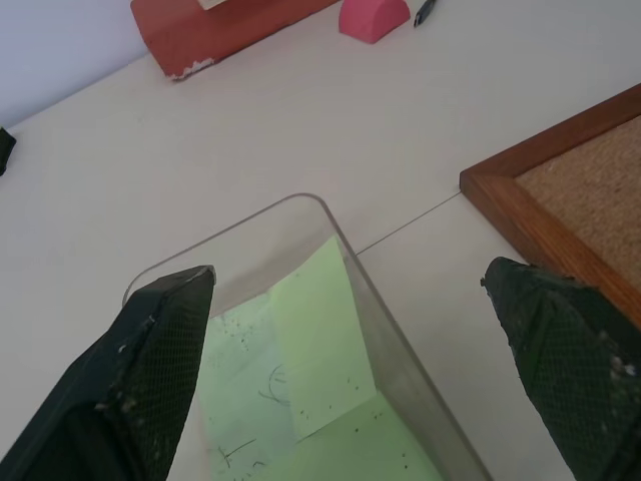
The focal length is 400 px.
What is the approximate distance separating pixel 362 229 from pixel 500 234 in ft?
0.263

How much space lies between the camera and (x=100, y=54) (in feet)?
1.569

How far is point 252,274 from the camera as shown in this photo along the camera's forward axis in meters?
0.243

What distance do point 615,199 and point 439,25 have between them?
0.252m

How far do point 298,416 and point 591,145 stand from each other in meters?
0.223

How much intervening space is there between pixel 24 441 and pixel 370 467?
0.139 metres

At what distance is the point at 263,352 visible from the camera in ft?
0.690

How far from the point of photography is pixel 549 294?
73mm

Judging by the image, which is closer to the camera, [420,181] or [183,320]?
[183,320]

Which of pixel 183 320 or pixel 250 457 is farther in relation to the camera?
pixel 250 457

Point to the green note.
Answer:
[321, 341]

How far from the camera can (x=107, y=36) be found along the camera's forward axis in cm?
46.9

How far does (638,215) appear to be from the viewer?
0.635 feet

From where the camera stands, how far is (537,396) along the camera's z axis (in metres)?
0.080

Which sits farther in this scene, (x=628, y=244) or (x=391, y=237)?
(x=391, y=237)

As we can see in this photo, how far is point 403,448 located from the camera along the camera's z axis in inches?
6.37

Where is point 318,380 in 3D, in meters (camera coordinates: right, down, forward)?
(-0.001, 0.066, 0.191)

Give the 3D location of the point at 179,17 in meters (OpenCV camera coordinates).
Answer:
(-0.143, -0.231, 0.391)
